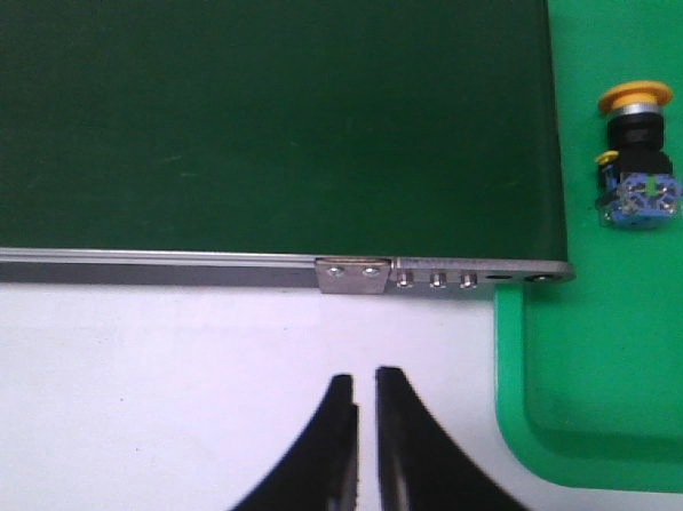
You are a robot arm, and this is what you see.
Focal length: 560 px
- the bright green tray near x=616, y=354 lateral offset from the gripper axis: right 132 mm
- the bright green tray near x=616, y=354 forward offset from the gripper tips along the gripper's pointing direction: 162 mm
